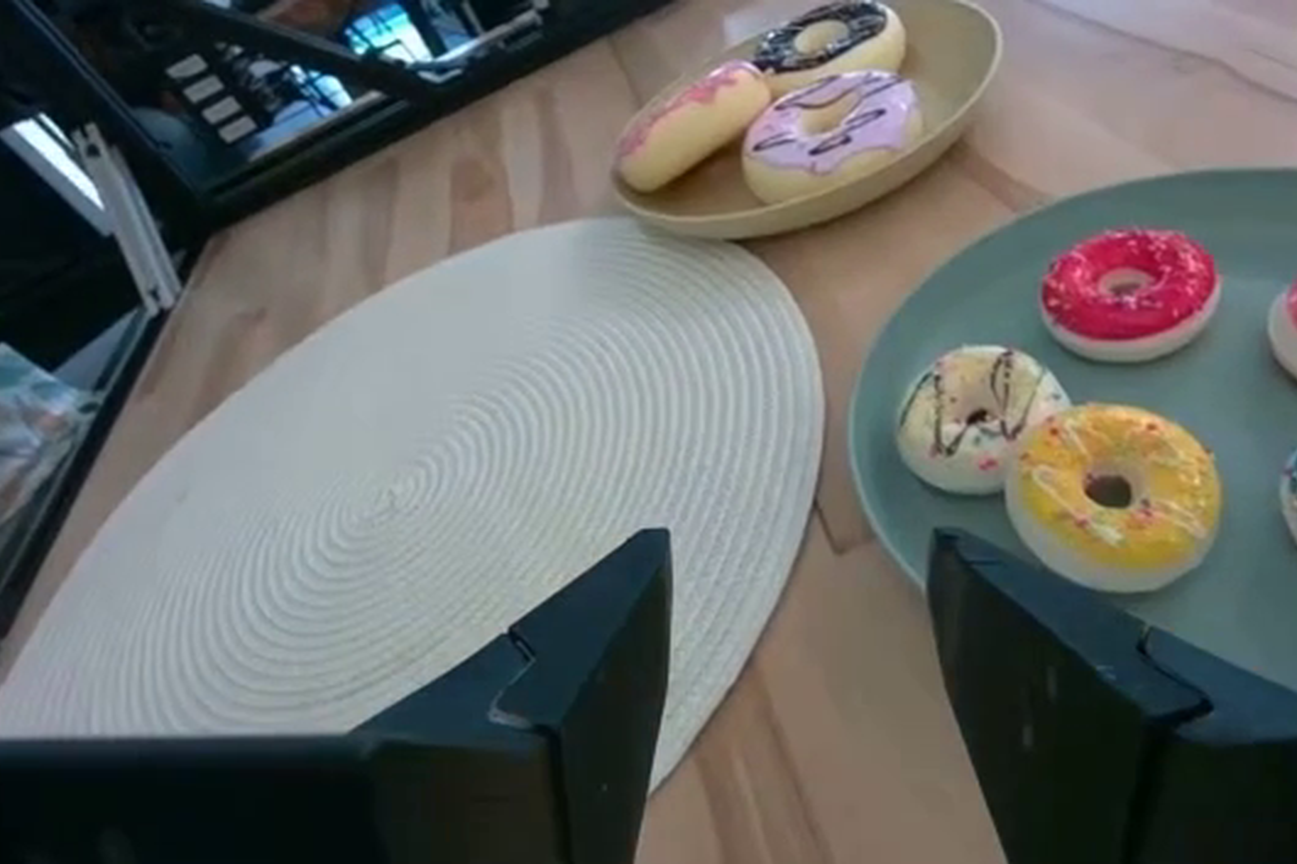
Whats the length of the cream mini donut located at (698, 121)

8.0 centimeters

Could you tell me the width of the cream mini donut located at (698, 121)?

3.0 centimeters

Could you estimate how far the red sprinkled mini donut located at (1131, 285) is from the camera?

23.5 centimeters

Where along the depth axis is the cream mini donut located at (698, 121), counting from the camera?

35.3 centimeters

